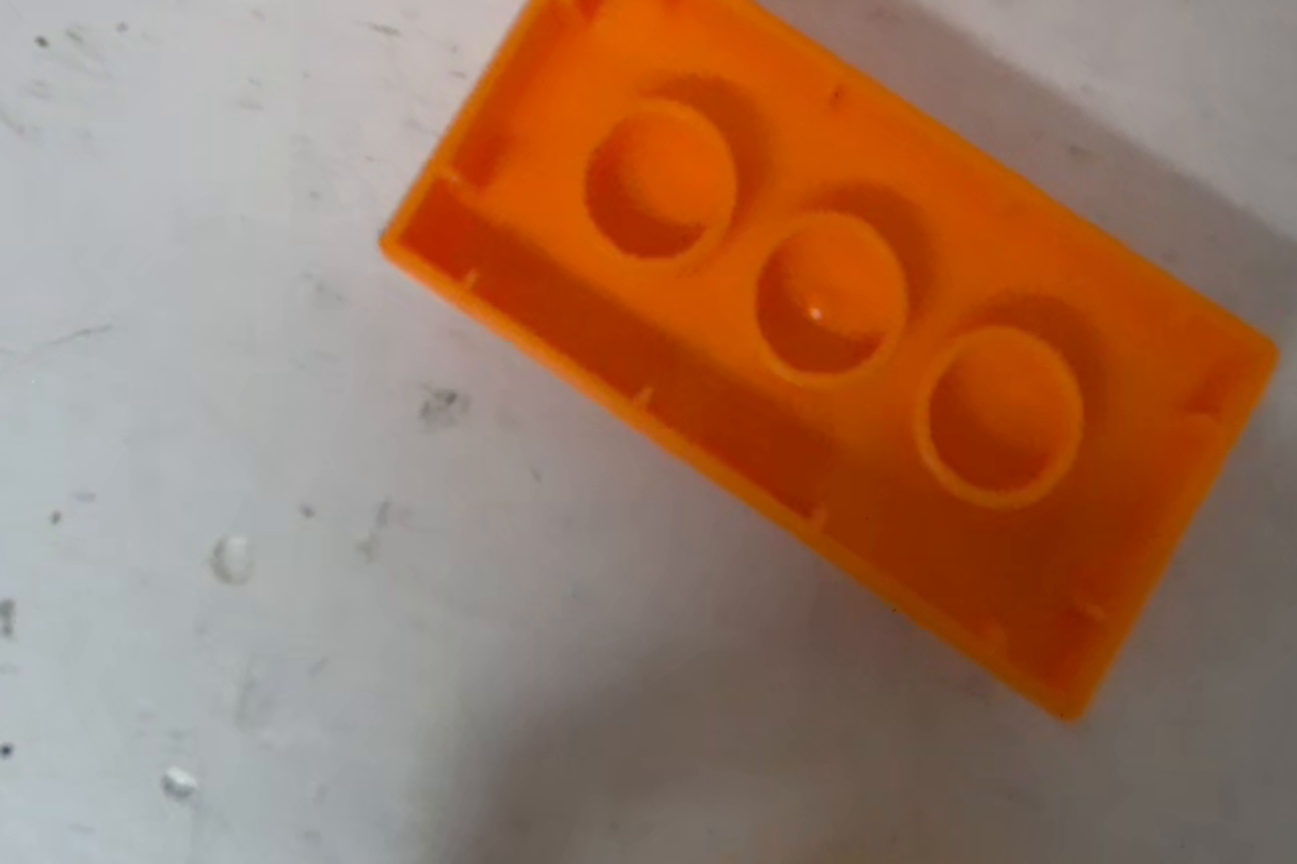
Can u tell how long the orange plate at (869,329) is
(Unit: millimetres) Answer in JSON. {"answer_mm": 64}
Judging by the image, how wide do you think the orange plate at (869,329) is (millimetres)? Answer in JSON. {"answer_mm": 32}
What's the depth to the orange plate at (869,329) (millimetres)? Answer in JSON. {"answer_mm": 110}
